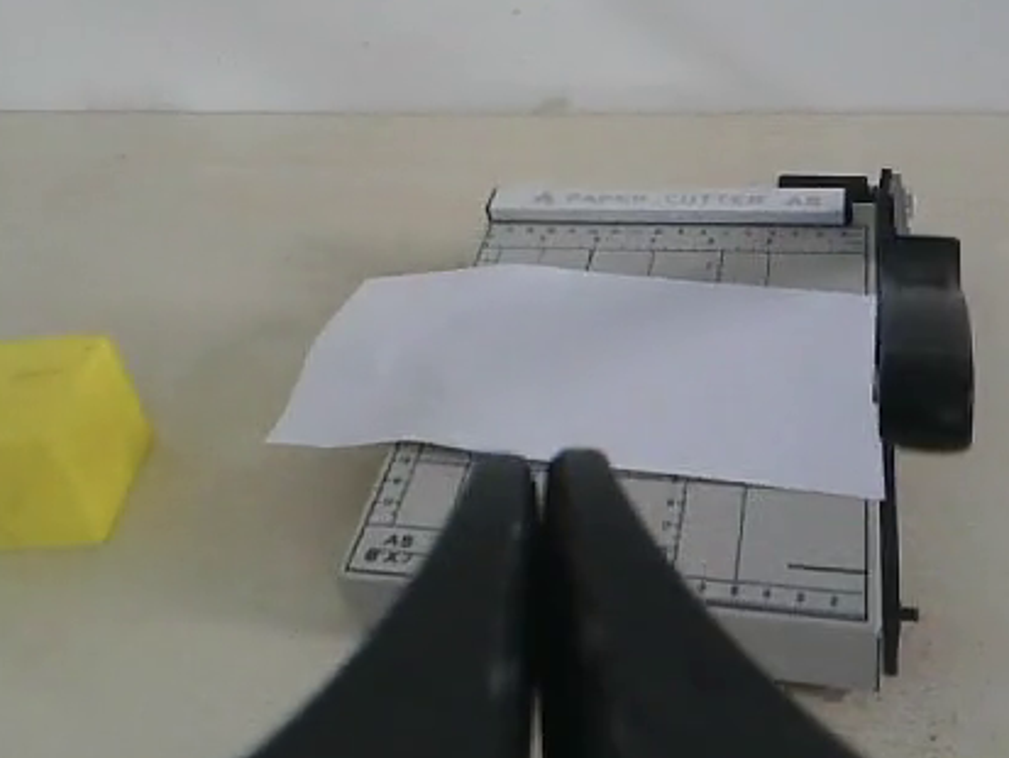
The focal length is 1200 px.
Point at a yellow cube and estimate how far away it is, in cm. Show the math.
Location: (30, 443)
Edges: (22, 342), (36, 547)
Size in pixels = sqrt((36 - 22)^2 + (547 - 342)^2) = 205 px
True size ≈ 8.3 cm
Distance = focal length * true size / size in pixels = 1200 * 8.3 / 205 = 48.6 cm
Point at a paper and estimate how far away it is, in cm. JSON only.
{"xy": [736, 382], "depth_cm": 45.0}
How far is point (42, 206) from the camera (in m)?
0.72
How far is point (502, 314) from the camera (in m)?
0.50
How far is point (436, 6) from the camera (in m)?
0.69
